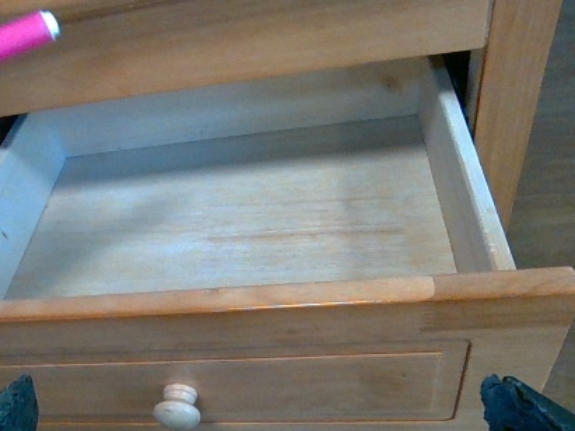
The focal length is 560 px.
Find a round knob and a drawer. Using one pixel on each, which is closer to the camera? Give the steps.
Round knob: at (175, 413), depth ≈ 29.0 cm
Drawer: at (279, 245), depth ≈ 41.1 cm
Compare the depths: 29.0 < 41.1
Answer: round knob
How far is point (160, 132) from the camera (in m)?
0.523
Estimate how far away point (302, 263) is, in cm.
39.5
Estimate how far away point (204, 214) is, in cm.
45.2
